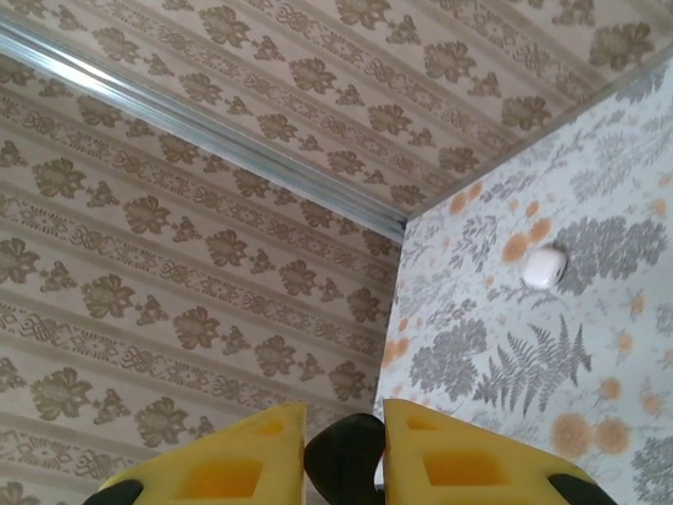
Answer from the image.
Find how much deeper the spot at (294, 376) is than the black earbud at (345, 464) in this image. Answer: 0.696 metres
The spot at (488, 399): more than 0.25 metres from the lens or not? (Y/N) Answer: Y
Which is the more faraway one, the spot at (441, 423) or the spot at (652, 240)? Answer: The spot at (652, 240)
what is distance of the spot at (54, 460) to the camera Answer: 0.605 metres
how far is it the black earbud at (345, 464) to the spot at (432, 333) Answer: 0.618 metres
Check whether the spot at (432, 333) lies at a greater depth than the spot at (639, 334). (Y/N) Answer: Y
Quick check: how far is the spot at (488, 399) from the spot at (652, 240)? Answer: 0.239 metres
